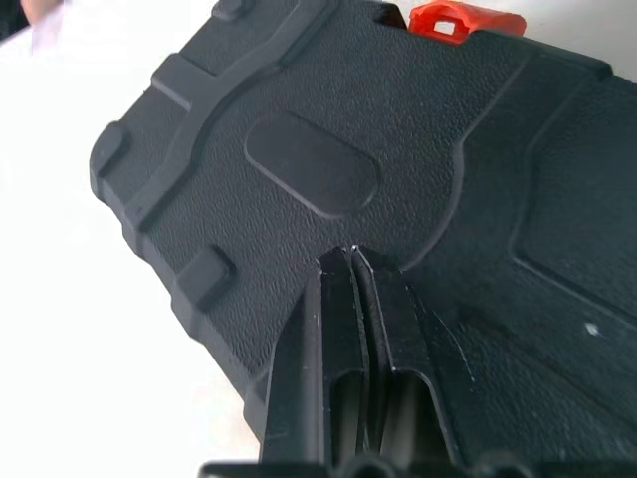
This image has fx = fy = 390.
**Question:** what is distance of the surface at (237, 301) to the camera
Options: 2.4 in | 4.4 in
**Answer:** 4.4 in

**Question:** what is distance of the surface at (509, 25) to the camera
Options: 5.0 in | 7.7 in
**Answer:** 5.0 in

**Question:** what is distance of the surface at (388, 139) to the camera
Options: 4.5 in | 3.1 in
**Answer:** 4.5 in

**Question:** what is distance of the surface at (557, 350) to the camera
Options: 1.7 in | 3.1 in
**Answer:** 3.1 in

